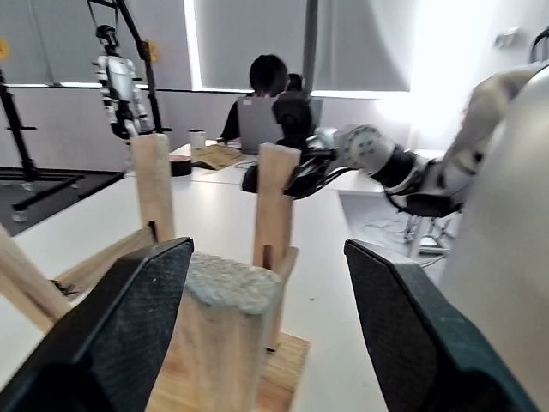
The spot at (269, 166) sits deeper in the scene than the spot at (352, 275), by 13.5 centimetres.
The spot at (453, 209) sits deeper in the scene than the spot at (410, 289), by 31.9 centimetres.
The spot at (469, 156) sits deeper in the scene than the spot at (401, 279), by 26.8 centimetres.
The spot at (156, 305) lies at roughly 7.3 centimetres from the camera.
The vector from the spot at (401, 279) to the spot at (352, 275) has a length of 3.0 centimetres.
